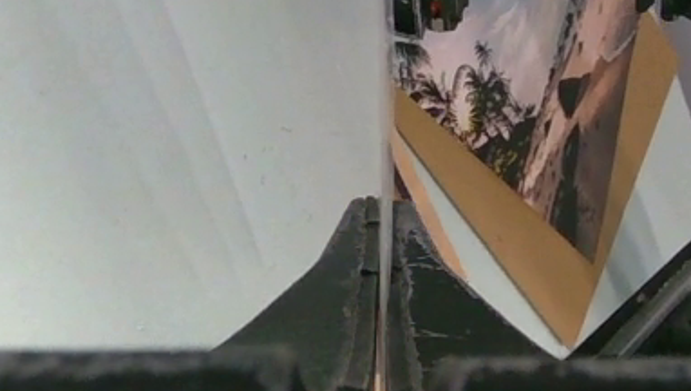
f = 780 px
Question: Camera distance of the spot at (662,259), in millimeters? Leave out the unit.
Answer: 753

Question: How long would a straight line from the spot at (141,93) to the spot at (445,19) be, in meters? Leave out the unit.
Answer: 0.173

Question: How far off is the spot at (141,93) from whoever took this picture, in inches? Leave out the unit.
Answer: 16.7

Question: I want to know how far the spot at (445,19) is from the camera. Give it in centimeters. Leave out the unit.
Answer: 43.7

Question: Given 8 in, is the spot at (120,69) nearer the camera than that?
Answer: no

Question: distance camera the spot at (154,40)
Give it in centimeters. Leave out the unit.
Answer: 43.3

